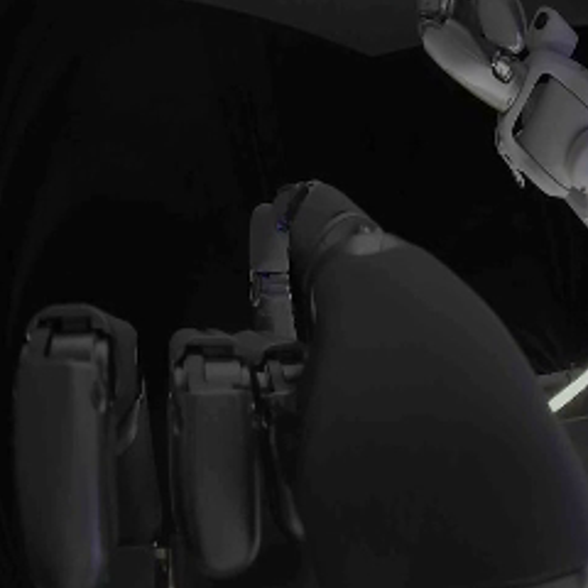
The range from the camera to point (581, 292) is 1015 millimeters.
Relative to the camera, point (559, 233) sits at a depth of 961 millimeters.
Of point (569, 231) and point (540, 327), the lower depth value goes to point (569, 231).
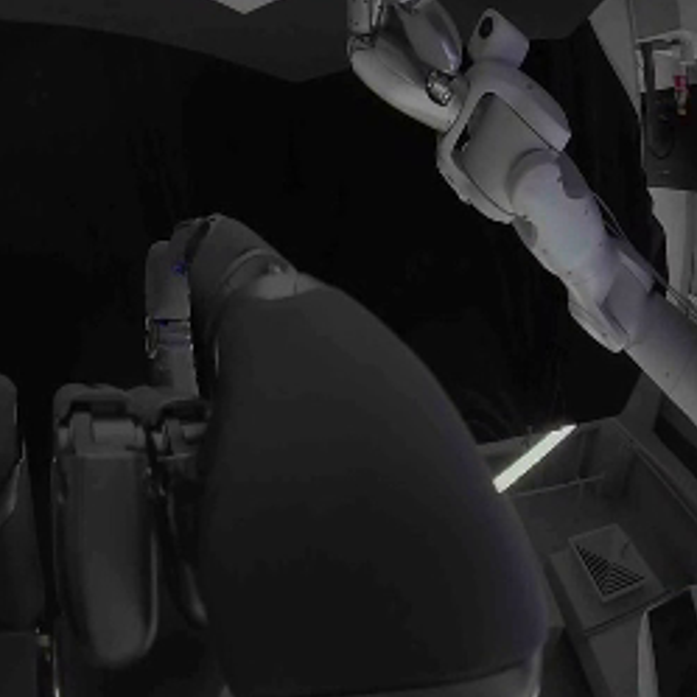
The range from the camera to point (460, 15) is 507 millimeters.
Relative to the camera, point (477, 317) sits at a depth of 1273 millimeters.
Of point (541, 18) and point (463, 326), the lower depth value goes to point (541, 18).
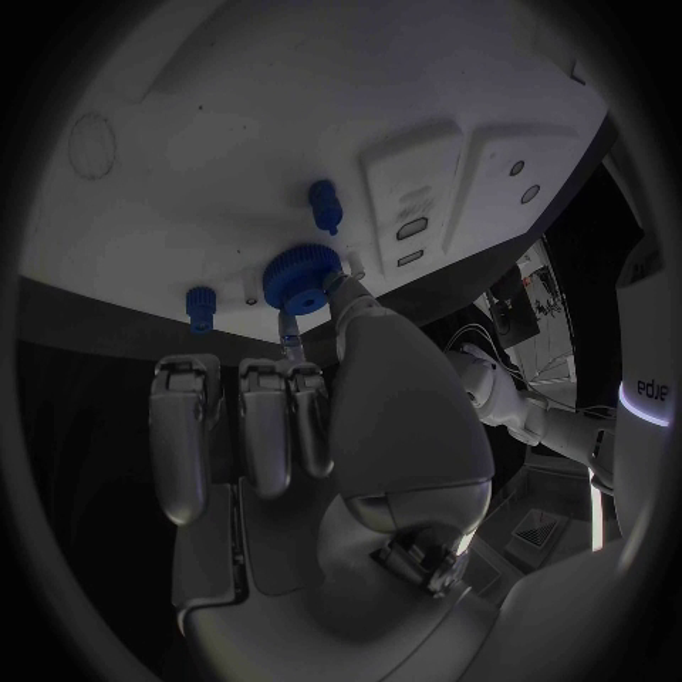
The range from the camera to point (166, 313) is 116 millimeters.
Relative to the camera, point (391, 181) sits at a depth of 80 millimeters.
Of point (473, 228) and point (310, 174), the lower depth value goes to point (310, 174).
